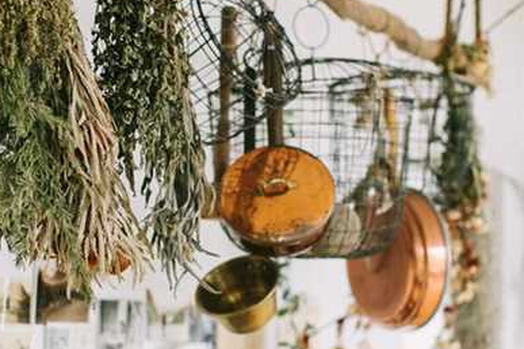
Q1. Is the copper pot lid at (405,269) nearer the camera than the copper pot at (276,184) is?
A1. no

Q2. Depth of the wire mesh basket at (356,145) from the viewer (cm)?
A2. Somewhere near 295.0 centimetres.

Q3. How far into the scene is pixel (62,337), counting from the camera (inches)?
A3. Close to 103.6 inches.

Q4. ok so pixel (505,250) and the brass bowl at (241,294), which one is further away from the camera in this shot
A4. That would be pixel (505,250).

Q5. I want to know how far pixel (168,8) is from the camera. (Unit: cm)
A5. It's about 222.7 centimetres away.

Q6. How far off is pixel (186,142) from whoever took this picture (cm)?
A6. Estimated at 225.0 centimetres.

